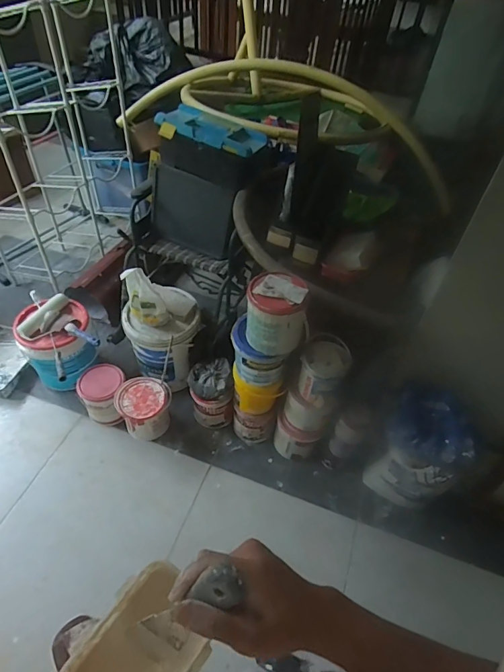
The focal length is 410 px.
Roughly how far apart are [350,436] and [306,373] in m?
0.352

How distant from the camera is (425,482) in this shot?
1.338m

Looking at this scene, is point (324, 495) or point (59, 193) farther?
point (59, 193)

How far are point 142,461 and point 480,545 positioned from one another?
1.252 metres

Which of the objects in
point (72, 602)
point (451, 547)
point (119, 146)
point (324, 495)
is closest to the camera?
point (72, 602)

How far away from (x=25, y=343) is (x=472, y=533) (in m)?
1.784

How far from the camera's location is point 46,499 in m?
1.491

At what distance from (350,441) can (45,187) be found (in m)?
2.055

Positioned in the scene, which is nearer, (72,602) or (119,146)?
(72,602)

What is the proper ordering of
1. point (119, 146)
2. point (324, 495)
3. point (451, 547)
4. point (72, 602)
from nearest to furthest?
point (72, 602) → point (451, 547) → point (324, 495) → point (119, 146)

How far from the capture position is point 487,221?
1417 millimetres

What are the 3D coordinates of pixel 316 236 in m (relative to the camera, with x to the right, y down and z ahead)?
(0.227, -0.347, 1.438)

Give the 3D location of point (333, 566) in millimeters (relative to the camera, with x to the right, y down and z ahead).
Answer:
(269, 760, 1353)

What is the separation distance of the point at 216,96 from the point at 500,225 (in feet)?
4.806

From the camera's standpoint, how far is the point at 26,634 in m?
1.245

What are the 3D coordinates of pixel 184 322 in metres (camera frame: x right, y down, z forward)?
(-0.270, -0.052, 1.642)

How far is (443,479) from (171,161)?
59.32 inches

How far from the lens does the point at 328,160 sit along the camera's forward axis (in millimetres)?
1355

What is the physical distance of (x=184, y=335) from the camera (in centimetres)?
162.9

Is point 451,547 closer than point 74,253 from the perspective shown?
Yes

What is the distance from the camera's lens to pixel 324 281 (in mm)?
1543

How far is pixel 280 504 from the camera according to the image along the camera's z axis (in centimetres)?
145.1

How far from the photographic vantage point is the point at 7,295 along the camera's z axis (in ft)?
7.148
